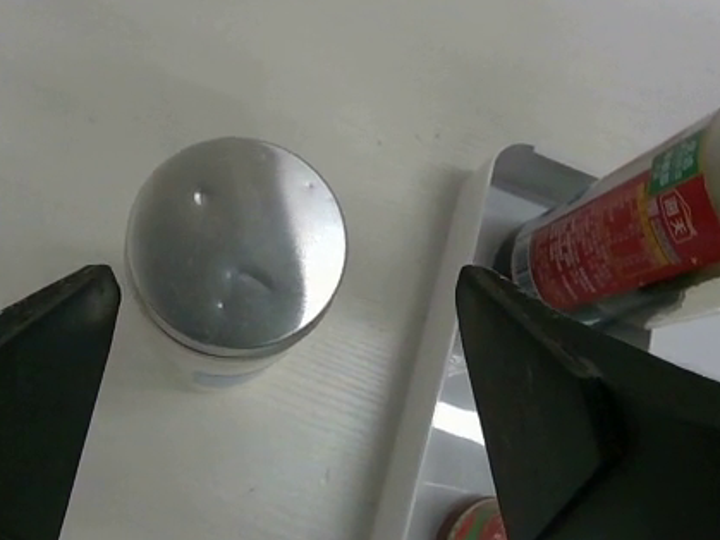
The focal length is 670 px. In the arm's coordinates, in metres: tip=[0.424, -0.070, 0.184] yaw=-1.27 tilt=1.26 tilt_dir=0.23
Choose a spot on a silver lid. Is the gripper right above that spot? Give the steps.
Silver lid: pixel (236, 231)
Going straight down, the gripper lands at: (269, 303)
Gap right in the image: about -0.009 m
Gap up in the image: about 0.018 m
Image right, in the arm's axes = (cos(yaw), sin(yaw)) = (cos(-1.27), sin(-1.27)) = (0.296, -0.955)
Image up, in the arm's axes = (-sin(yaw), cos(yaw)) = (0.955, 0.296)
Move = gap right * image right + gap up * image up = -0.009 * (0.296, -0.955) + 0.018 * (0.955, 0.296) = (0.015, 0.014) m
New position = tip + move = (0.424, -0.070) + (0.015, 0.014) = (0.439, -0.056) m
Distance to move = sqrt(0.015^2 + 0.014^2) = 0.021 m
Lined up (within 0.02 m)? 0.021 >= 0.02, so no
